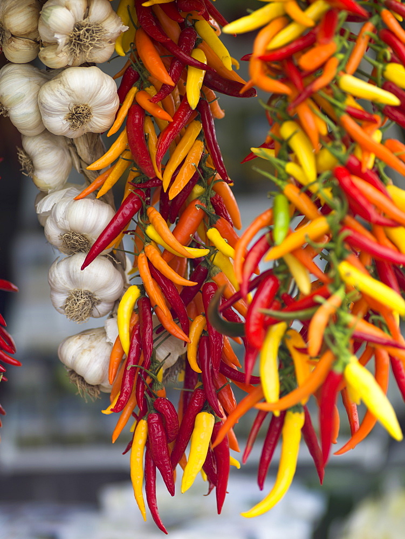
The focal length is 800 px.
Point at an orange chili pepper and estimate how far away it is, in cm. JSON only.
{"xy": [151, 57], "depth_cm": 58.9}
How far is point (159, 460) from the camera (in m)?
0.598
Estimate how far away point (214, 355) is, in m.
0.597
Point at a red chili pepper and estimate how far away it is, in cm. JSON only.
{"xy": [212, 331], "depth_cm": 59.7}
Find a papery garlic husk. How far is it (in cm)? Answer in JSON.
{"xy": [79, 102], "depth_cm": 58.5}
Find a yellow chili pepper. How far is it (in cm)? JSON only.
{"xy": [284, 464], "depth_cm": 50.2}
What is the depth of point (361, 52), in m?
0.484
